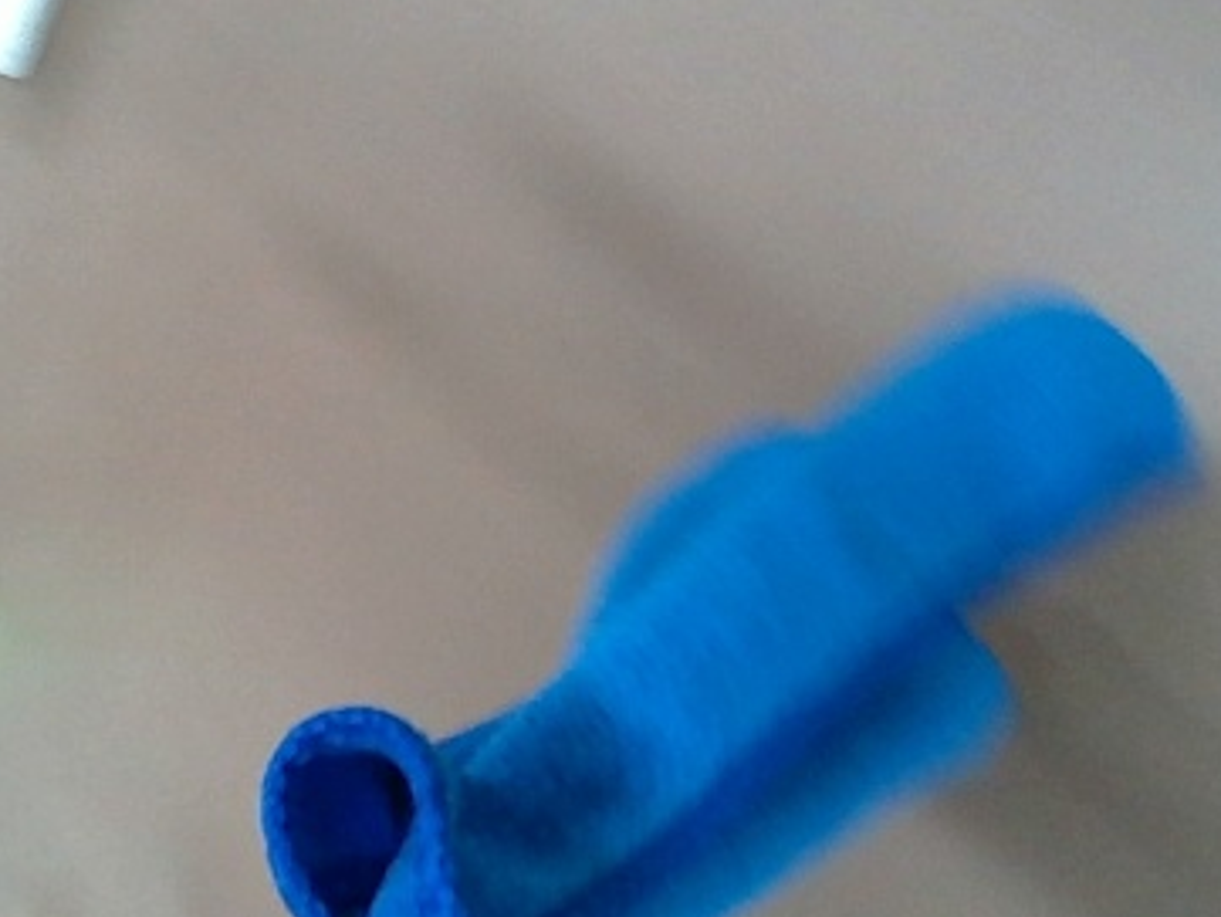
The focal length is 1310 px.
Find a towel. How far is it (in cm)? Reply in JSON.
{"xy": [776, 675], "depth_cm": 18.9}
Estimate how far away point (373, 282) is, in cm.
65.3
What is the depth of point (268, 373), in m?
0.695
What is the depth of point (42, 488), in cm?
80.8
